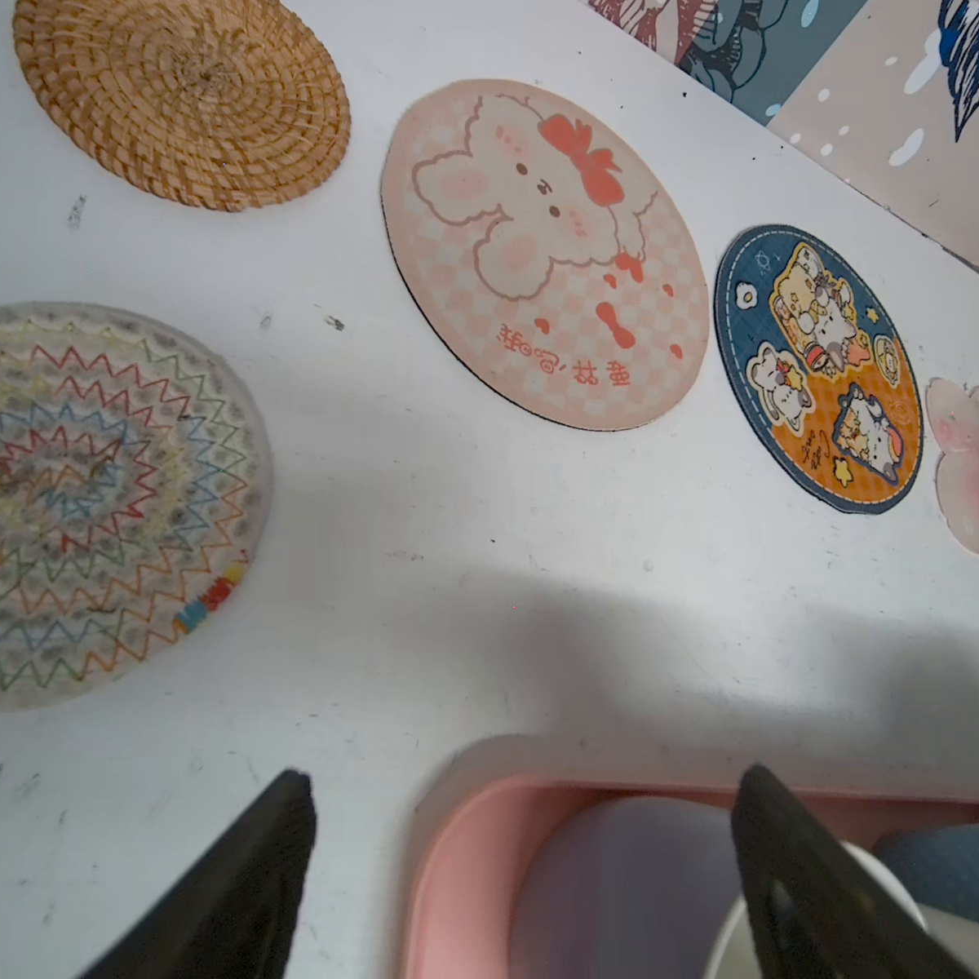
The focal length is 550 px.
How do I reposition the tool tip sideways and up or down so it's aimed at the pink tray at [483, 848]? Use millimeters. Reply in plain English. For the TCP to aim directly at the pink tray, the required in-plane correction is 12 mm left and 90 mm down.
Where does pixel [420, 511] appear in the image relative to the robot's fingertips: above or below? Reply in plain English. Pixel [420, 511] appears above the robot's fingertips in the image.
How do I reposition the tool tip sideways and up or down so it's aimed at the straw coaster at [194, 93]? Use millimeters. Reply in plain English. For the TCP to aim directly at the straw coaster at [194, 93], the required in-plane correction is 120 mm left and 115 mm up.
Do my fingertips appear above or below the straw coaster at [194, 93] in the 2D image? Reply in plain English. The fingertips appear below the straw coaster at [194, 93] in the 2D image.
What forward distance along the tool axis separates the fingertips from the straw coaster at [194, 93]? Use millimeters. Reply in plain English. The forward distance from the fingertips along the tool axis to the straw coaster at [194, 93] is 179 mm.
